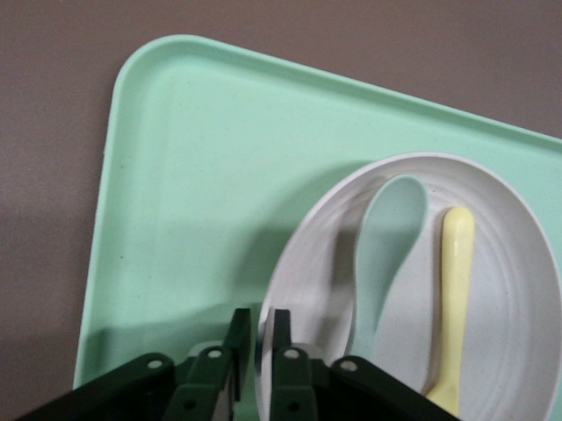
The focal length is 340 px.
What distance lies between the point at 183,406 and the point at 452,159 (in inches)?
6.47

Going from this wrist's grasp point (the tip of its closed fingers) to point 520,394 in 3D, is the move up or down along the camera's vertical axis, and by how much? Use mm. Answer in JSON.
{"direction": "down", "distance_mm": 44}

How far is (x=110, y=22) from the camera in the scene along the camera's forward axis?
15.6 cm

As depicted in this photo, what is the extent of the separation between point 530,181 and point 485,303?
3.79 inches

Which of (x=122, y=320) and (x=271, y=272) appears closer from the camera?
(x=122, y=320)

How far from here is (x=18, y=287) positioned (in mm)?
142

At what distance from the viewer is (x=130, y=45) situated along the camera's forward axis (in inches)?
6.23

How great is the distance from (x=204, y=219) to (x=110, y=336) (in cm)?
6.5

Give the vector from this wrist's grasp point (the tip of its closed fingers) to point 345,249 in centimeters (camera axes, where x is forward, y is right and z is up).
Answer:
(1.6, 4.3, 4.4)

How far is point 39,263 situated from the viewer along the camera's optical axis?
14.4 cm

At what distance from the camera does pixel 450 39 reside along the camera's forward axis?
221 mm

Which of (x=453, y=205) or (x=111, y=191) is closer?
(x=111, y=191)

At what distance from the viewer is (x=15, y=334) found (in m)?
0.141

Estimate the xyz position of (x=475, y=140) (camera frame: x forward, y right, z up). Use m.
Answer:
(0.222, 0.126, 0.048)

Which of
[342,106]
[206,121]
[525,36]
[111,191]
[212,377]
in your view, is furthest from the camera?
[525,36]

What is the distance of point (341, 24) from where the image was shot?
195 mm

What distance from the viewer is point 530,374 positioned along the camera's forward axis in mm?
200

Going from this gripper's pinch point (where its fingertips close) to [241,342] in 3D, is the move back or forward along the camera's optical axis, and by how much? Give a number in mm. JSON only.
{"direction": "back", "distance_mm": 30}

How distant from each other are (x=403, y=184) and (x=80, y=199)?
15.7cm

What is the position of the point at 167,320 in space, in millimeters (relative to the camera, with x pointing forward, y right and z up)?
(156, -53, -49)

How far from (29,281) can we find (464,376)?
0.768 feet

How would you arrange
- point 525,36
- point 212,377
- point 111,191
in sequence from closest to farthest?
point 212,377 < point 111,191 < point 525,36

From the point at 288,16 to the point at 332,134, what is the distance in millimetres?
69

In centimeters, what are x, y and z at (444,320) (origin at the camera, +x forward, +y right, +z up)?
(19.8, 9.4, -6.2)

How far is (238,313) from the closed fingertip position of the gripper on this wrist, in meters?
0.021

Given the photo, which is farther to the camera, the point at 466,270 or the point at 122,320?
the point at 466,270

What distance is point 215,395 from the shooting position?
9.3 centimetres
